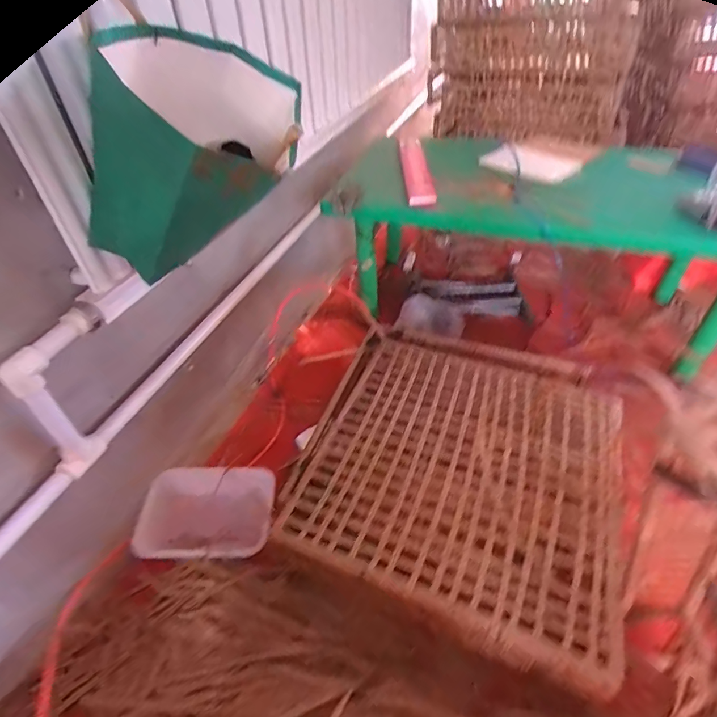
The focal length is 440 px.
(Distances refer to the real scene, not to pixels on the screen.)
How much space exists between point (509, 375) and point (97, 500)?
901 millimetres

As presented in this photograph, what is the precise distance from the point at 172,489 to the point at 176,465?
57 millimetres

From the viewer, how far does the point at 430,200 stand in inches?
41.95

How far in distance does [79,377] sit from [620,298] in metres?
1.531

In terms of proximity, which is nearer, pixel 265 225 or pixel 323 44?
pixel 265 225

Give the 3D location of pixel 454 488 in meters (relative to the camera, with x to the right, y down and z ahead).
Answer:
(0.190, 0.257, 0.870)

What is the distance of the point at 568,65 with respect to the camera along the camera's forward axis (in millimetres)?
1576

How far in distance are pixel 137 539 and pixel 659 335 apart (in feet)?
4.875

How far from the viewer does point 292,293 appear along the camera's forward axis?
122.6cm

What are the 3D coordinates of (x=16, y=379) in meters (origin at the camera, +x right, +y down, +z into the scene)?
(-0.460, 0.029, 0.589)

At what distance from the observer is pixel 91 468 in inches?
28.76

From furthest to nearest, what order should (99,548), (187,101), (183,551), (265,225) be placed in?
(265,225), (183,551), (99,548), (187,101)

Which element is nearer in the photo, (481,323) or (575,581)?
(575,581)

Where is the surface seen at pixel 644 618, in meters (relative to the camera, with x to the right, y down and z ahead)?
(0.530, 0.482, 0.814)

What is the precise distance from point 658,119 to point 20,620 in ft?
8.201

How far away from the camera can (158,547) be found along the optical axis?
33.51 inches

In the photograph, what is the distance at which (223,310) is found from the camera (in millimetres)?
965

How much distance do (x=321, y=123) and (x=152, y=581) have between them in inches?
45.42

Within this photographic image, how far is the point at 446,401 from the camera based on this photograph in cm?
103.3

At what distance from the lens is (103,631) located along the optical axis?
825 mm

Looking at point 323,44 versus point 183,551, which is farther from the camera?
point 323,44

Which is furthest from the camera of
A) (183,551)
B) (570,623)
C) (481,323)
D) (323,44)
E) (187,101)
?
(481,323)

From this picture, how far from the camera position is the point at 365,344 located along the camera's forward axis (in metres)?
1.166
